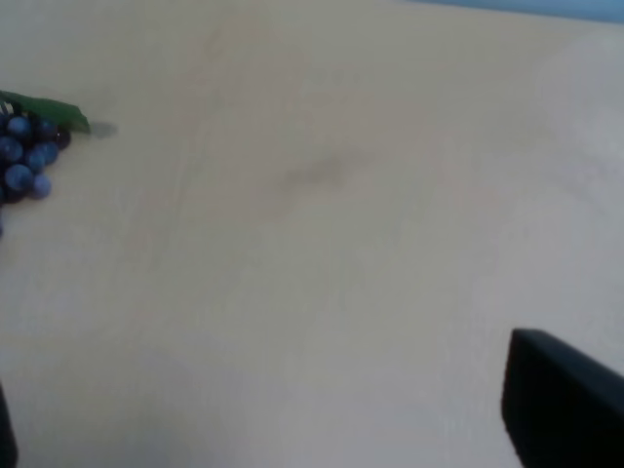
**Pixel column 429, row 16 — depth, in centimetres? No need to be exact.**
Approximately 57 centimetres.

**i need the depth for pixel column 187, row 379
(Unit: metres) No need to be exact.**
0.37 metres from the camera.

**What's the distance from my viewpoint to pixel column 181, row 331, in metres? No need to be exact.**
It's roughly 0.39 metres from the lens.

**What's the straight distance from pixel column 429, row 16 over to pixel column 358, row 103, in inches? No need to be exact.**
About 5 inches apart.

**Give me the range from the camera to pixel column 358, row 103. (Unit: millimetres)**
506 millimetres, roughly.

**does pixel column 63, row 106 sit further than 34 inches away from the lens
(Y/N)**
N

